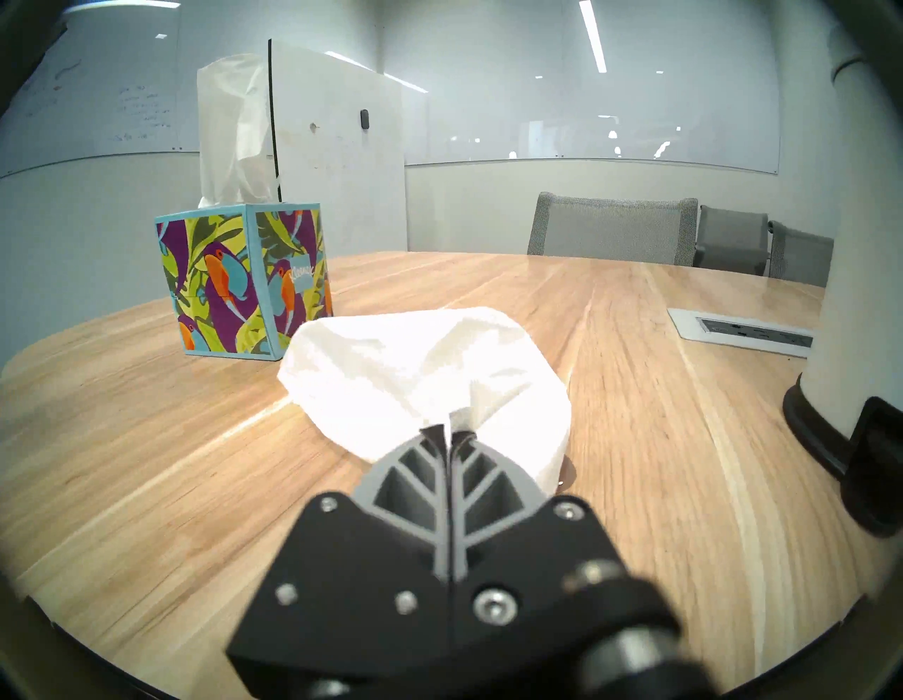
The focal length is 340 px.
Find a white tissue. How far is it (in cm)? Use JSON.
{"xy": [233, 86], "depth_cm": 22.1}
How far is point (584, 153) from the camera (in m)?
2.276
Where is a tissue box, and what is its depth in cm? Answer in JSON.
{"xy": [246, 273], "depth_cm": 26.1}
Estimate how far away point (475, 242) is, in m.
2.848
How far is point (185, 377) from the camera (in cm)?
26.1
